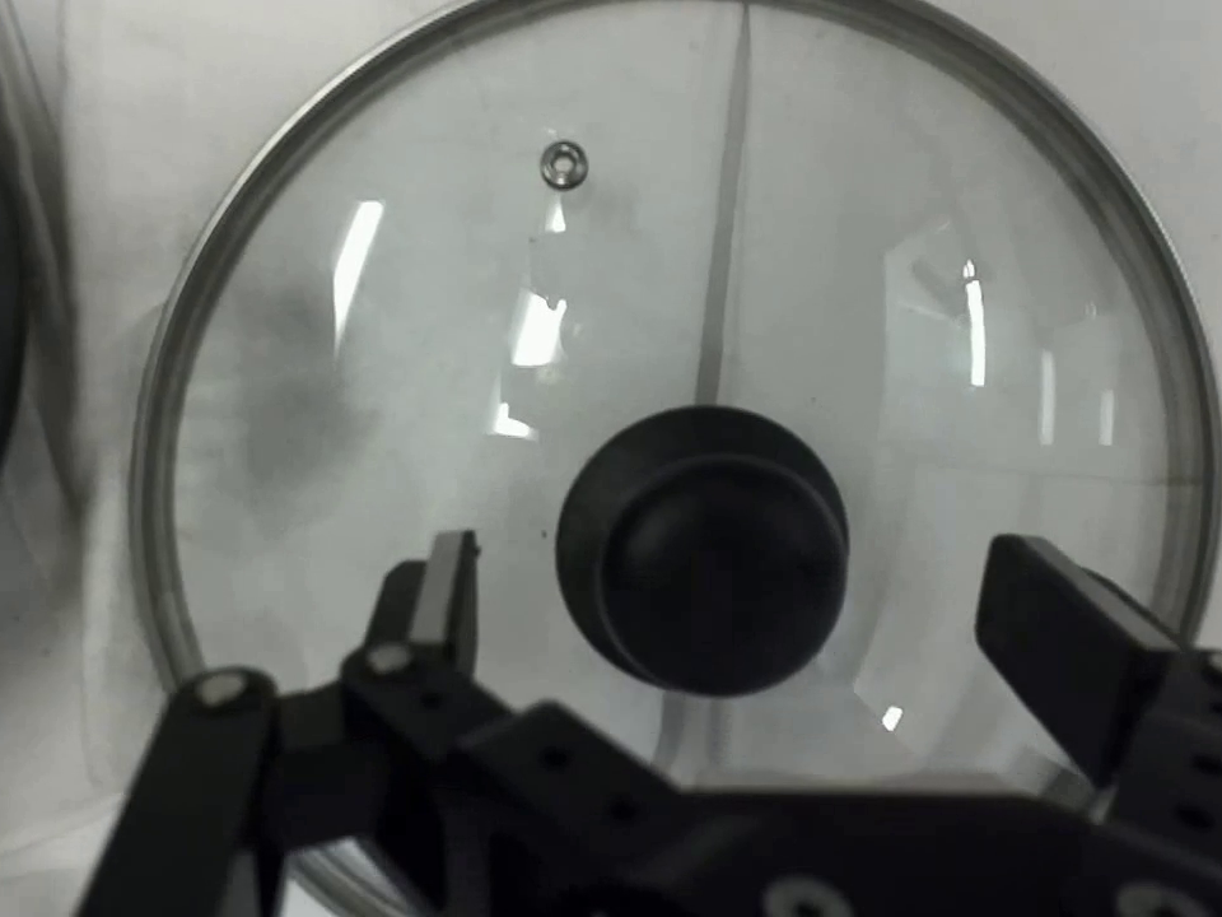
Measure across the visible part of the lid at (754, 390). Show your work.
True size ≈ 23.7 cm
Opposite edges: (151, 366), (1215, 409)
Size in pixels = √((1215 − 151)² + (409 − 366)²) = 1065 px
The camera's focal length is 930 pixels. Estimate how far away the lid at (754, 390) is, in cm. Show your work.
Depth = focal length × true size ÷ size in pixels = 930 × 23.7 ÷ 1065 = 20.7 cm
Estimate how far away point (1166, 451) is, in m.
0.214
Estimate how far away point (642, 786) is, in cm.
8.8
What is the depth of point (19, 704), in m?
0.234
